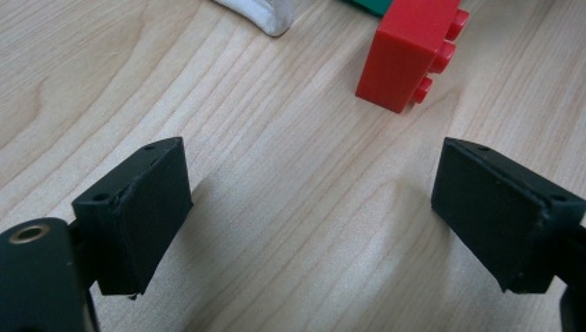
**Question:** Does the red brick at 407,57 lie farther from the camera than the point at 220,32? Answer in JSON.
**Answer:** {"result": false}

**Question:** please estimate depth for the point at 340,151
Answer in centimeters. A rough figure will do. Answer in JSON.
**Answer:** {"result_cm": 11}

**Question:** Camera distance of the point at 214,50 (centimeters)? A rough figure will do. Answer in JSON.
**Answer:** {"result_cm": 13}

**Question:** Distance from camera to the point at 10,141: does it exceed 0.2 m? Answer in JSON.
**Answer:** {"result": false}

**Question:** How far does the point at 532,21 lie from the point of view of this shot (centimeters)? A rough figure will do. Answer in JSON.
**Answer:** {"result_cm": 14}

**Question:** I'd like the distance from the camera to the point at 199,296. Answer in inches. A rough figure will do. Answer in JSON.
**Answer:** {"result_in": 3}

